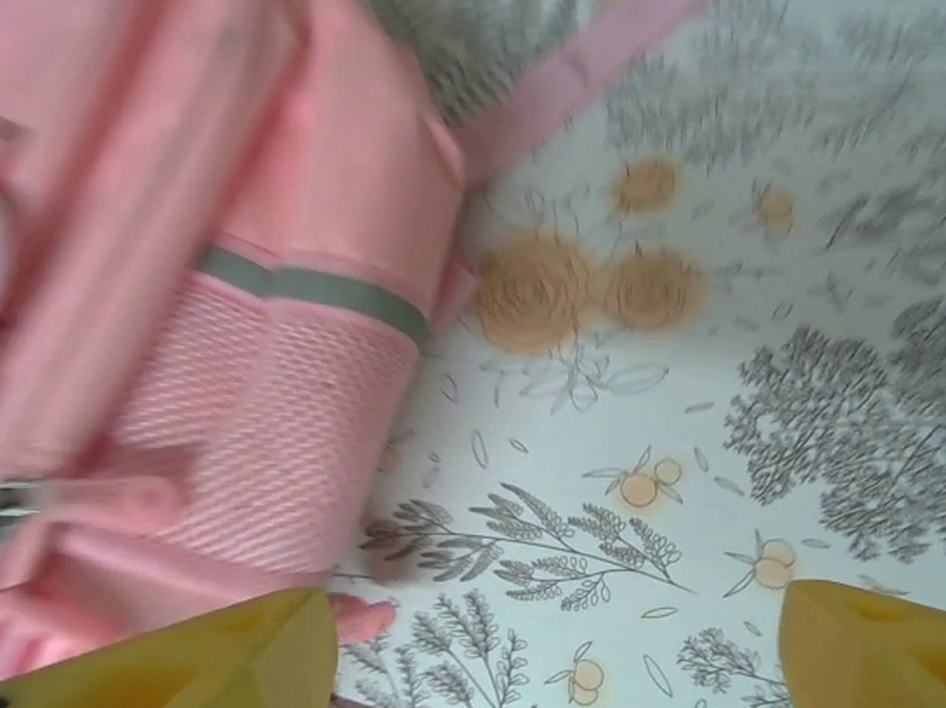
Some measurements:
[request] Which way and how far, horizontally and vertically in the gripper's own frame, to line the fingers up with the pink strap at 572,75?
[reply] To line the gripper up with the pink strap at 572,75 in its own frame, it should move 0.9 centimetres to the right and 6.1 centimetres up.
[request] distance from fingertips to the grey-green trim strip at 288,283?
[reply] About 12.2 centimetres from the grey-green trim strip at 288,283.
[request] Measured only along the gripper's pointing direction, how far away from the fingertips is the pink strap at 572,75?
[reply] About 20.6 centimetres.
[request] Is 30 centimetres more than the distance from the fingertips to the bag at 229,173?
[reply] yes
